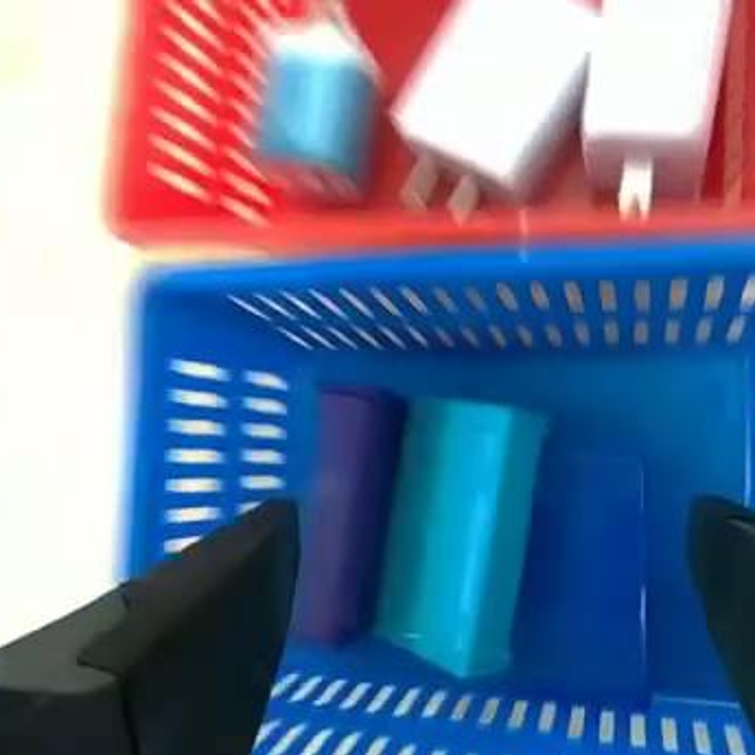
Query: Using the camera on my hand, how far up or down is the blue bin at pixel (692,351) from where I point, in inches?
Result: Up by 0.3 inches
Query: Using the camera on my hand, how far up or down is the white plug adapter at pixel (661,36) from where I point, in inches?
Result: Up by 3.0 inches
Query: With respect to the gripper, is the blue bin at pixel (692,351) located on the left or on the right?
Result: Right
